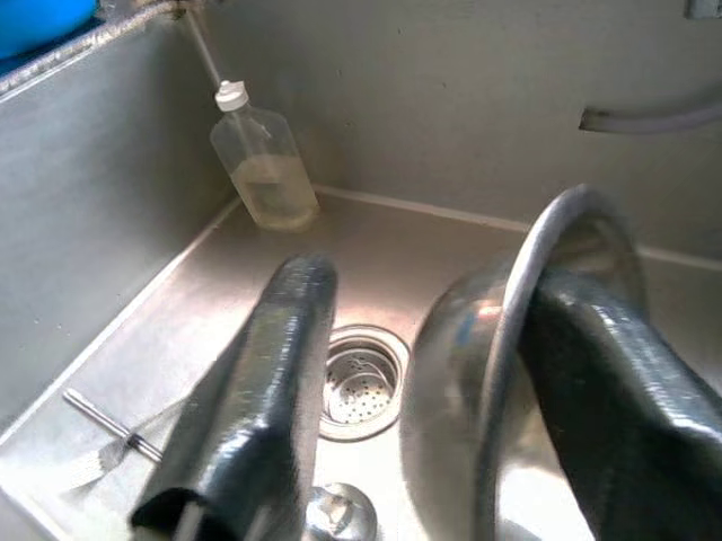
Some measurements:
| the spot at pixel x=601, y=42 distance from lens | 11.8 inches |
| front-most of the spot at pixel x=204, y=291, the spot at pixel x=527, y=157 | the spot at pixel x=527, y=157 |
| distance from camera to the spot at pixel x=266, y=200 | 19.8 inches |
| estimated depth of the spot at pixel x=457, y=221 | 18.7 inches |
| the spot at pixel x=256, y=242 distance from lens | 20.6 inches |
